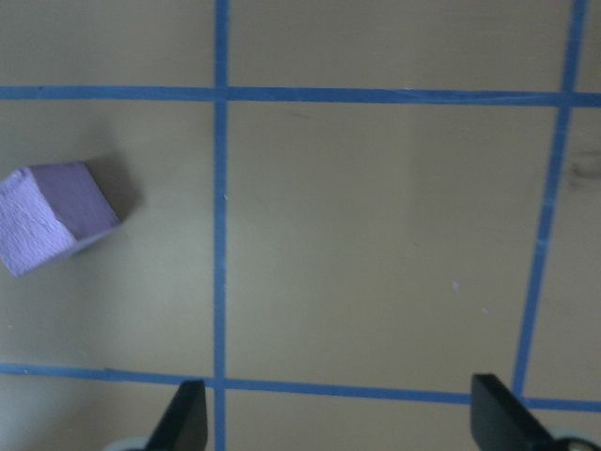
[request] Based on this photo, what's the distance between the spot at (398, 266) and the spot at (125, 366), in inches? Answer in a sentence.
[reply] distance from the spot at (398, 266) to the spot at (125, 366) is roughly 9.7 inches
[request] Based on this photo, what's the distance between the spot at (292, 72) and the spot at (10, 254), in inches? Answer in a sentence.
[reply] distance from the spot at (292, 72) to the spot at (10, 254) is roughly 9.0 inches
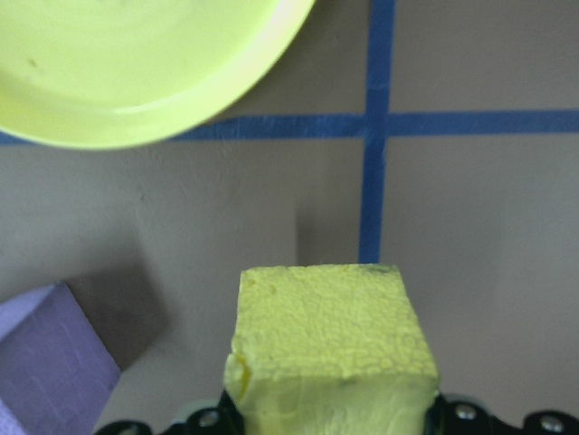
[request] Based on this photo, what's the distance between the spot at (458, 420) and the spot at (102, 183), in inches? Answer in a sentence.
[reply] distance from the spot at (458, 420) to the spot at (102, 183) is roughly 7.0 inches
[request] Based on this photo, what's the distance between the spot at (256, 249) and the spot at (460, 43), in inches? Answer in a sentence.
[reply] distance from the spot at (256, 249) to the spot at (460, 43) is roughly 5.3 inches
